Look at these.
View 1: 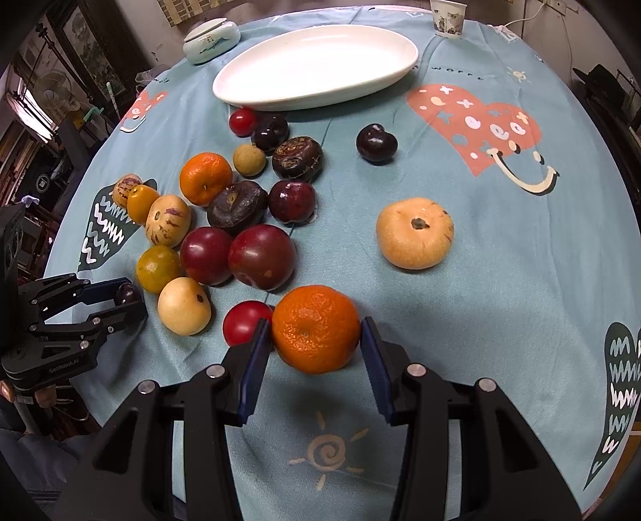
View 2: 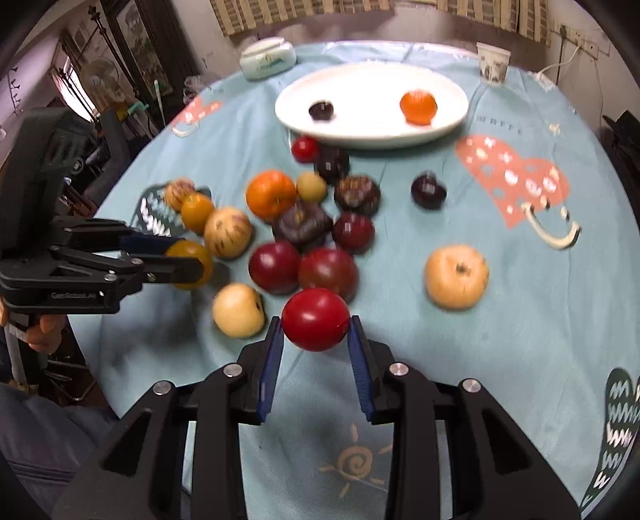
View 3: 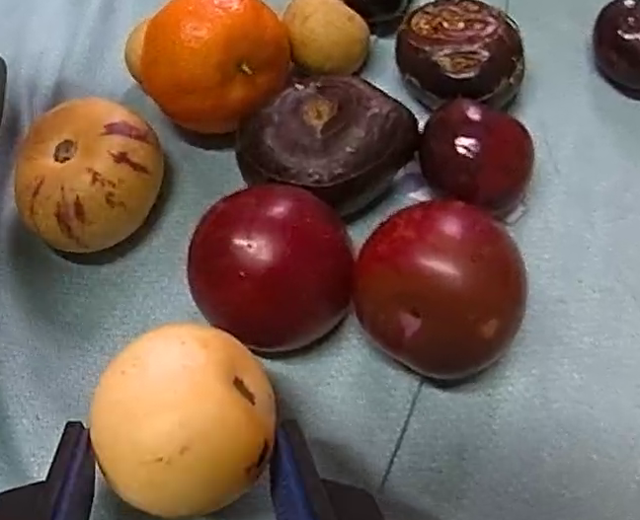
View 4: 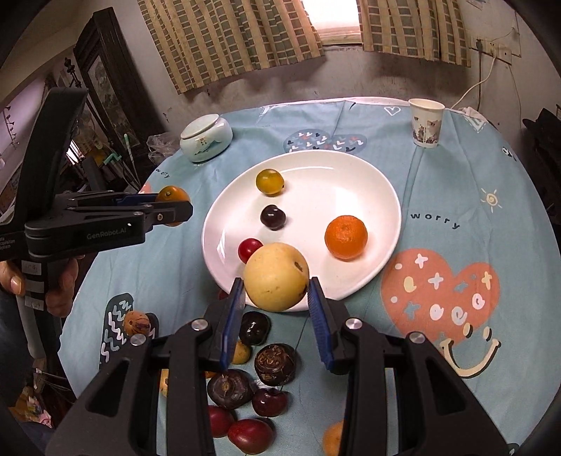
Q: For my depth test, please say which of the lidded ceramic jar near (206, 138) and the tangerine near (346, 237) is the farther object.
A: lidded ceramic jar
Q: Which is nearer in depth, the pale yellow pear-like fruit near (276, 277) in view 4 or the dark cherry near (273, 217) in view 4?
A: pale yellow pear-like fruit
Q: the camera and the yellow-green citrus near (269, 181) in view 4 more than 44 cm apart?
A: nope
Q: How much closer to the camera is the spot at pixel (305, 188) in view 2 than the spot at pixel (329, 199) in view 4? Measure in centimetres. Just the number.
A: 8.3
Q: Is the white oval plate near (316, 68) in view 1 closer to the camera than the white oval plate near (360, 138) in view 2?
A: nope
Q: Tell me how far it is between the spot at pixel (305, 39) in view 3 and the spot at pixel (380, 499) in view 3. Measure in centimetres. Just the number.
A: 13.1
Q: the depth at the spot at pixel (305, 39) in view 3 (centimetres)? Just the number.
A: 17.7
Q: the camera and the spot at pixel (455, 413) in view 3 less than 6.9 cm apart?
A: nope
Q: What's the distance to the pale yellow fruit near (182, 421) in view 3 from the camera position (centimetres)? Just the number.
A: 10.2
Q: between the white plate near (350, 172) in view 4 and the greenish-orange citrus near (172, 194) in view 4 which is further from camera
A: white plate
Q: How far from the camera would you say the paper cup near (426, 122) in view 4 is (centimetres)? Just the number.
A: 27.3
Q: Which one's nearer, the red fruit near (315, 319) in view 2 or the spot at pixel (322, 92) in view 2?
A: red fruit near (315, 319) in view 2
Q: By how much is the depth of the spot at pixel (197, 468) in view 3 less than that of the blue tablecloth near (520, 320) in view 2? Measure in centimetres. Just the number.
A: 2.9
